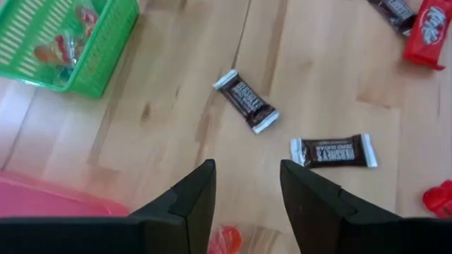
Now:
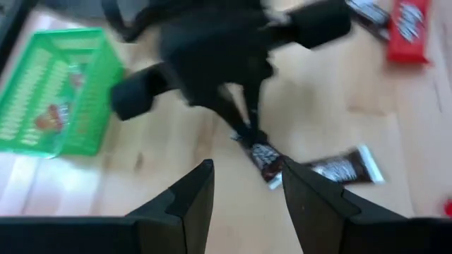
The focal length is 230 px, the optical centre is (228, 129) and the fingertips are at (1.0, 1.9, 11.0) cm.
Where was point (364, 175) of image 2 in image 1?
[361, 158]
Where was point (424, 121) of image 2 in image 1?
[423, 122]
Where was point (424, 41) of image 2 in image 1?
[441, 48]
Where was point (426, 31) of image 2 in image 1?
[444, 38]
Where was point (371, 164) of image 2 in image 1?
[369, 151]
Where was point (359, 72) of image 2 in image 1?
[374, 64]
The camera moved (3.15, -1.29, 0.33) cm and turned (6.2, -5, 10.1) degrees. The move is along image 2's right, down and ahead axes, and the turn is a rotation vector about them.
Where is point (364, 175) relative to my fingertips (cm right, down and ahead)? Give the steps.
Same point in image 1: (361, 158)
Lens distortion: small
With the camera's turn undone = (361, 158) rotated by (-6.2, 5, -10.1) degrees = (397, 158)
Shift in x = 397 − 364 = 33 px
Pixels from centre = 397 − 228 = 169 px
Depth = (focal length × move right − pixels from centre × move ahead) ÷ shift = (230 × 3.15 − 169 × 0.33) ÷ 33 = (724.5 − 55.77) ÷ 33 = 668.73 ÷ 33 = 20.3 cm
Right of the camera ≈ 12.3 cm
Down from the camera ≈ 4.1 cm
From the fingertips = (right, down, depth) − fingertips = (12.3, 4.1, 20.3) − (1.0, 1.9, 11.0) = (11.3, 2.2, 9.3) cm
Between the fingers? no
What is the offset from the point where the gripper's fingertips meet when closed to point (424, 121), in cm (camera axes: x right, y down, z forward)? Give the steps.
Same point in image 1: (423, 122)
Lens distortion: small
With the camera's turn undone = (423, 122) rotated by (-6.2, 5, -10.1) degrees = (456, 109)
Shift in x = 456 − 424 = 32 px
Pixels from centre = 456 − 228 = 228 px
Depth = (focal length × move right − pixels from centre × move ahead) ÷ shift = (230 × 3.15 − 228 × 0.33) ÷ 32 = (724.5 − 75.24) ÷ 32 = 649.26 ÷ 32 = 20.3 cm
Right of the camera ≈ 17.7 cm
Down from the camera ≈ -0.7 cm
From the fingertips = (right, down, depth) − fingertips = (17.7, -0.7, 20.3) − (1.0, 1.9, 11.0) = (16.7, -2.6, 9.3) cm
Between the fingers? no
